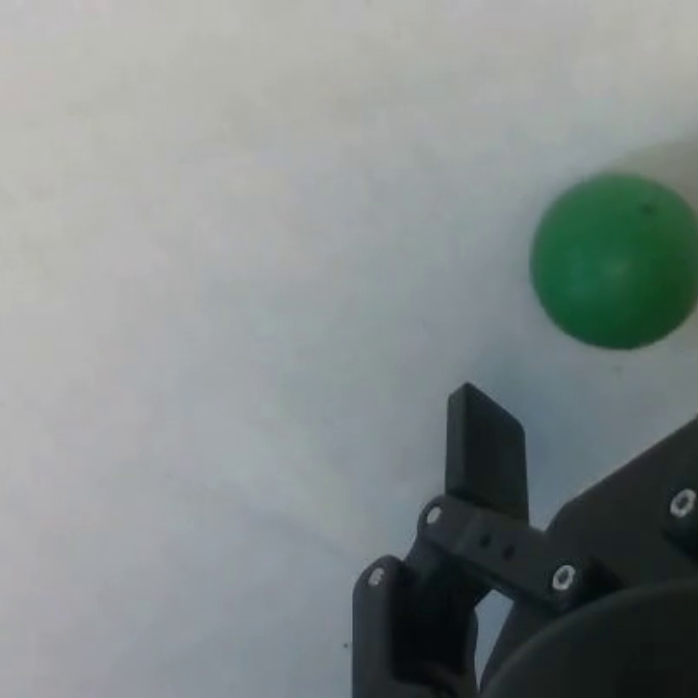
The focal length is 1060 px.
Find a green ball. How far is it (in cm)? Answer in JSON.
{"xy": [618, 248], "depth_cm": 24.4}
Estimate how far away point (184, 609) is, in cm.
40.6
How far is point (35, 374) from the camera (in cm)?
34.1
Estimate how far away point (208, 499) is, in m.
0.37
